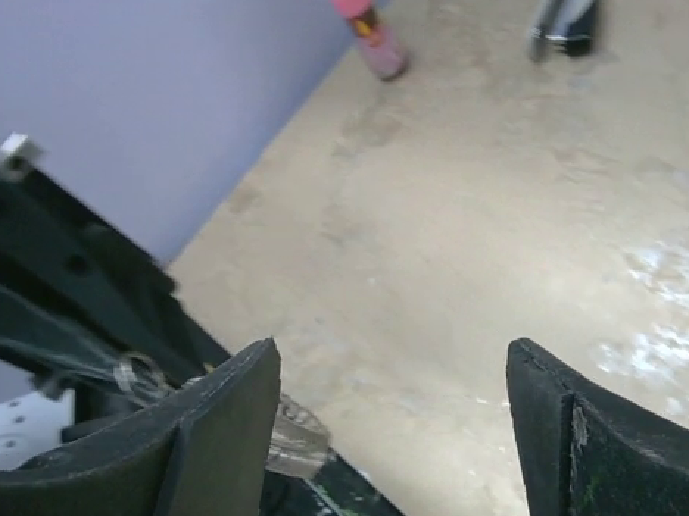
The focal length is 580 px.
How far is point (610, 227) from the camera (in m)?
0.475
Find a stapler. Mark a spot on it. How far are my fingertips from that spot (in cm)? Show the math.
Where the fingertips would meet: at (386, 354), depth ~ 15.0 cm
Stapler: at (566, 19), depth ~ 57.7 cm
Ahead = object depth - fingertip depth = 57.7 - 15.0 = 42.7 cm
Right of the fingertips ~ 17.7 cm
Down from the fingertips ~ -29.1 cm
Distance = sqrt(ahead**2 + right**2 + down**2) = sqrt(42.7**2 + 17.7**2 + (-29.1)**2) = 54.6 cm
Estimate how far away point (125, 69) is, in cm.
63.0
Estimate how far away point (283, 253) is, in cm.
64.4
